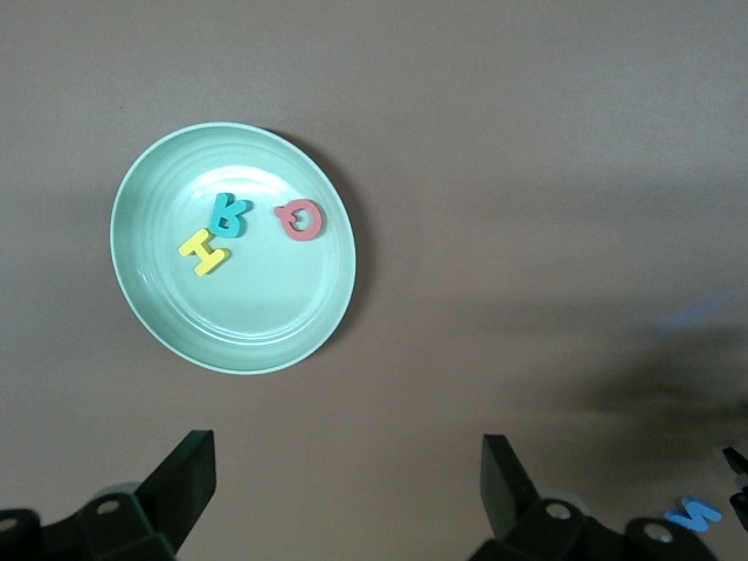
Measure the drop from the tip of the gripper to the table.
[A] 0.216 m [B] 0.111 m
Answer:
[A]
